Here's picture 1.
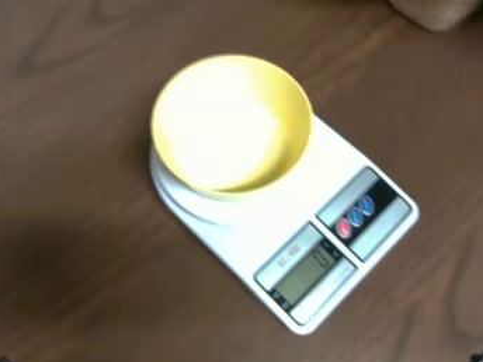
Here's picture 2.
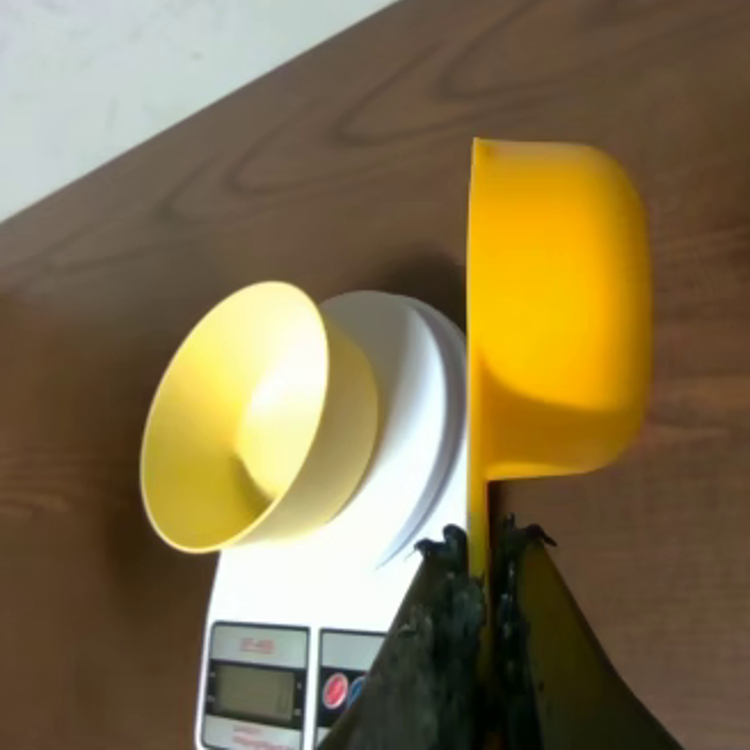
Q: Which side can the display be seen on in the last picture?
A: left
